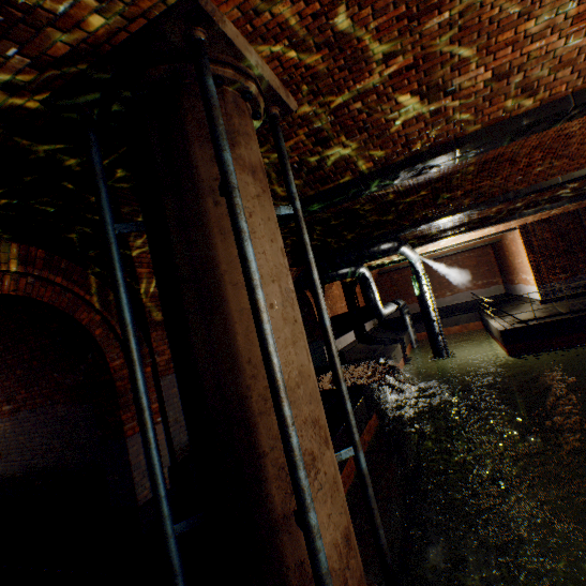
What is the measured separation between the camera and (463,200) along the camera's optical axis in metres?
8.33

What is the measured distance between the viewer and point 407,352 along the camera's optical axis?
20906mm

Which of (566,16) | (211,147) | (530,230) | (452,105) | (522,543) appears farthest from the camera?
(530,230)

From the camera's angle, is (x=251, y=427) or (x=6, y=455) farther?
(x=6, y=455)

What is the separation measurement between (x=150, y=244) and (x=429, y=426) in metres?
19.1

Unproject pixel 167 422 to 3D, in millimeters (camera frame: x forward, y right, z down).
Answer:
(6384, -2271, 2346)

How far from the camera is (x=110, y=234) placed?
250cm

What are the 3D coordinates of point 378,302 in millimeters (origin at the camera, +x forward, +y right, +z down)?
(14308, 3606, 386)

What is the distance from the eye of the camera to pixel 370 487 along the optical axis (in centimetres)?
289

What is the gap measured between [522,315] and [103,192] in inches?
741

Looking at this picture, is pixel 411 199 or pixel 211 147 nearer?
pixel 211 147

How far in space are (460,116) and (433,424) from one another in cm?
1819

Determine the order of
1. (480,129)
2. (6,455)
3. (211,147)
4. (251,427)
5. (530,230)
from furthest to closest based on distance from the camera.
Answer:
(530,230)
(6,455)
(480,129)
(211,147)
(251,427)

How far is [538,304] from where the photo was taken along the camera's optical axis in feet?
53.9

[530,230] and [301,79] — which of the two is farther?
[530,230]

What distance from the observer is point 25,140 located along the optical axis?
9.60 ft

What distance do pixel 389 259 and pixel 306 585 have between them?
17.7 m

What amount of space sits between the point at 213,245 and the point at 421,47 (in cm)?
254

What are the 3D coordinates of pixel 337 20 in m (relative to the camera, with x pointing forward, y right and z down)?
(2.45, 0.33, -2.01)

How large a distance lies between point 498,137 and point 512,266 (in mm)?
19191

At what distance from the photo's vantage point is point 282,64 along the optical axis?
9.06 ft

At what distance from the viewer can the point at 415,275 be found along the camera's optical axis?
18.6 m

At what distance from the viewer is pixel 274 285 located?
244 cm
